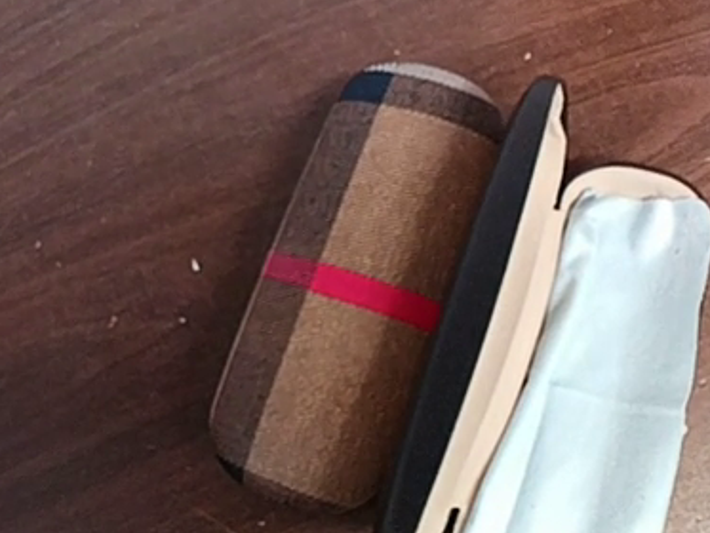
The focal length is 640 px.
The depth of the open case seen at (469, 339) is 0.157m.
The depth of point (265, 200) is 0.244m.
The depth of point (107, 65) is 0.265m.
